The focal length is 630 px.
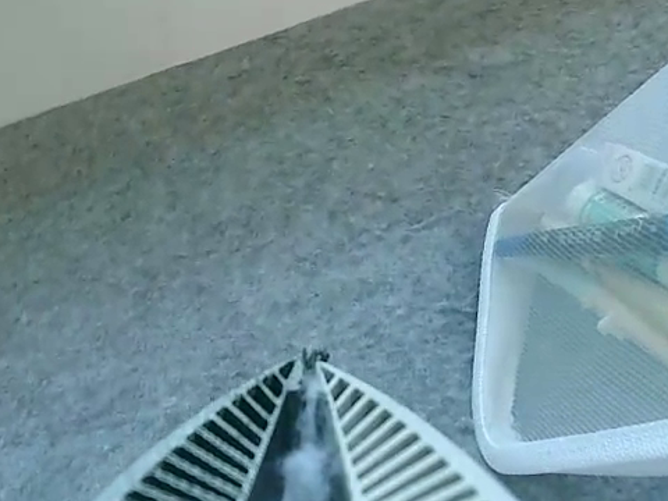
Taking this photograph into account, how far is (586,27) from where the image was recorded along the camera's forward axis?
1.317ft

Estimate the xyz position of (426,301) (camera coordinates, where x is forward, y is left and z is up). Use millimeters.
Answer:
(296, -44, -24)

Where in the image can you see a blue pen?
[663,228]

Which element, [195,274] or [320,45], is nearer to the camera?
[195,274]

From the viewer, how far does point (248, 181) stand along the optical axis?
0.39 m

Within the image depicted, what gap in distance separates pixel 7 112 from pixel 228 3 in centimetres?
20.9

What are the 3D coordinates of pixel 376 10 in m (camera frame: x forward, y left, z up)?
(0.478, -0.032, 0.180)

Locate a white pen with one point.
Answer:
(665,326)

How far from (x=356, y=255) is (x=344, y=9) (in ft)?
0.82

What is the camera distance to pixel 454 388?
264 millimetres

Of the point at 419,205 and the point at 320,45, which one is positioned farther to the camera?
the point at 320,45

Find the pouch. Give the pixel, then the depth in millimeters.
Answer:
(607, 405), 242 millimeters

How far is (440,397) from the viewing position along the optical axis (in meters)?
0.26

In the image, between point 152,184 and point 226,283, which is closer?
point 226,283

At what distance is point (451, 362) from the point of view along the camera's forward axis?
0.27 m

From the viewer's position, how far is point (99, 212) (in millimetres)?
406

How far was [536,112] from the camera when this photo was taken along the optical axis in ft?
1.19

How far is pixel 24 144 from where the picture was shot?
19.00 inches

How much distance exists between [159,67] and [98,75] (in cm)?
5.0

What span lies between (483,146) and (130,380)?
0.23 metres
